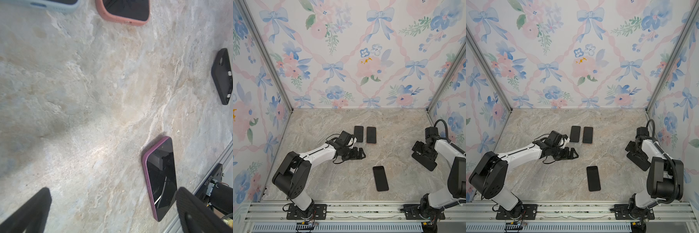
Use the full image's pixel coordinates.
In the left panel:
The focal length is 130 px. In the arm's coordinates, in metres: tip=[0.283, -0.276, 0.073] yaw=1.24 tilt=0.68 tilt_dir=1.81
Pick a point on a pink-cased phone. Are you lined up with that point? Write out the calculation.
Pink-cased phone: pixel (124, 11)
Spot straight below the gripper: (80, 162)
Gap right in the image ≈ 0.050 m
Gap up in the image ≈ 0.155 m
Image right, in the arm's axes = (cos(yaw), sin(yaw)) = (cos(1.24), sin(1.24)) = (0.325, 0.946)
Image up, in the arm's axes = (-sin(yaw), cos(yaw)) = (-0.946, 0.325)
Move = gap right × image right + gap up × image up = 0.050 × (0.325, 0.946) + 0.155 × (-0.946, 0.325) = (-0.130, 0.098) m
Target = tip + move = (0.283, -0.276) + (-0.130, 0.098) = (0.153, -0.178) m
Length of the move = √((-0.130)² + 0.098²) = 0.163 m
Lined up (within 0.02 m)? 0.163 ≥ 0.02, so no
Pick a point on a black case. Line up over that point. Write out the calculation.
Black case: pixel (222, 77)
Spot straight below the gripper: (80, 162)
Gap right in the image ≈ 0.399 m
Gap up in the image ≈ 0.124 m
Image right, in the arm's axes = (cos(yaw), sin(yaw)) = (cos(1.24), sin(1.24)) = (0.325, 0.946)
Image up, in the arm's axes = (-sin(yaw), cos(yaw)) = (-0.946, 0.325)
Move = gap right × image right + gap up × image up = 0.399 × (0.325, 0.946) + 0.124 × (-0.946, 0.325) = (0.012, 0.418) m
Target = tip + move = (0.283, -0.276) + (0.012, 0.418) = (0.295, 0.142) m
Length of the move = √(0.012² + 0.418²) = 0.418 m
Lined up before moving (within 0.02 m)? 0.418 ≥ 0.02, so no
